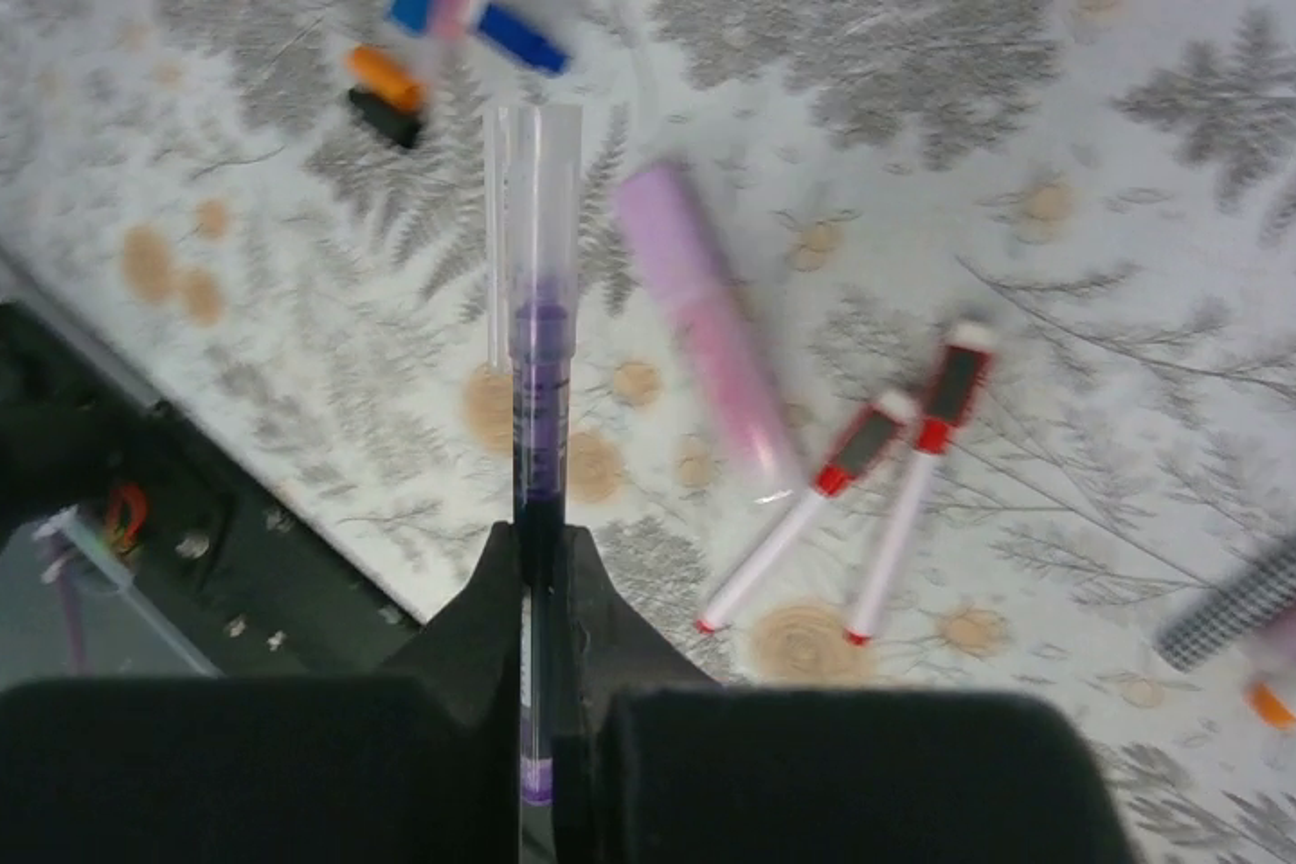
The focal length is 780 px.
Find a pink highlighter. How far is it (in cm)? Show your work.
Pixel: (666, 233)
Endpoints: (638, 172), (785, 495)
Size in pixels = √((785 − 638)² + (495 − 172)²) = 355 px
Real size ≈ 11.6 cm
Distance = focal length × real size ÷ size in pixels = 780 × 11.6 ÷ 355 = 25.5 cm
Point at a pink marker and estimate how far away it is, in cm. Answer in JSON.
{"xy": [969, 346], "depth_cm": 22.5}
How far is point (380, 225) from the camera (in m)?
0.32
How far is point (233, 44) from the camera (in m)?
0.33
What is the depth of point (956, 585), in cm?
25.1
